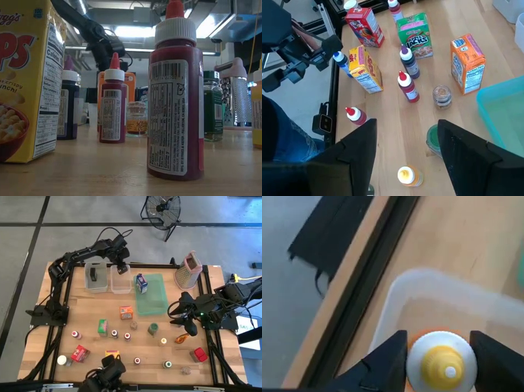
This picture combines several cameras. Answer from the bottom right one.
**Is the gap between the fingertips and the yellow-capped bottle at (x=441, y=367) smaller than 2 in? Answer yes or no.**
Yes

